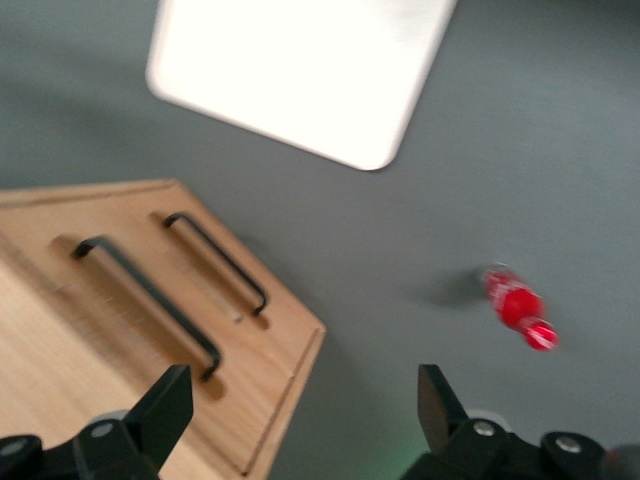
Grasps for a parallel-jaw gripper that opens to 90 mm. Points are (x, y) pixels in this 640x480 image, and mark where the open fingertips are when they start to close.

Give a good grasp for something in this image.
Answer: [[500, 343], [568, 313]]

